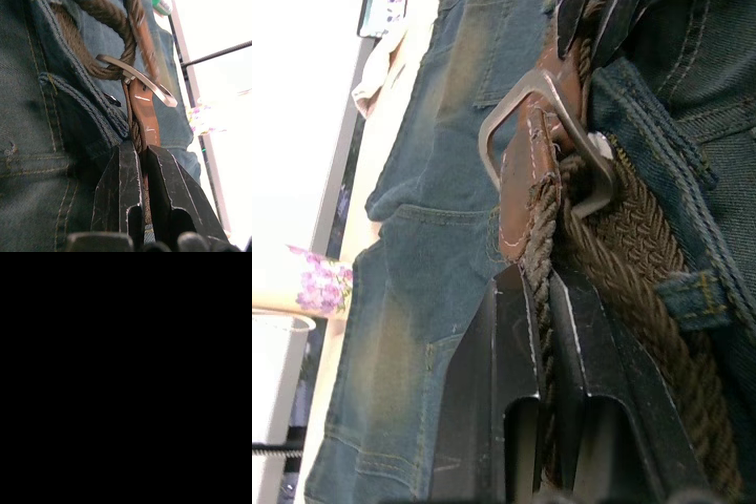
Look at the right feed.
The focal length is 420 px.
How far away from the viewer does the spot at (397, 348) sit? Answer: 33.0 centimetres from the camera.
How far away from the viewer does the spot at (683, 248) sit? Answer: 10.9 centimetres from the camera.
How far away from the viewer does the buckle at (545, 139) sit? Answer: 11.0 centimetres from the camera.
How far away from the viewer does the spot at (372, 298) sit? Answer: 40.0 centimetres from the camera.
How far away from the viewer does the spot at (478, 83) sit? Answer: 32.8 centimetres from the camera.
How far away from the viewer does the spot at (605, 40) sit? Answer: 12.6 centimetres from the camera.
